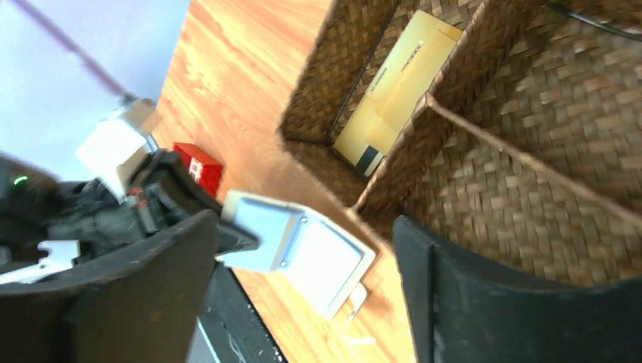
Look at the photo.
Horizontally, the woven basket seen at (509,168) is offset from the gripper to the right.
In the pointing direction, the distance still to close between the jaws and the woven basket is 8 centimeters.
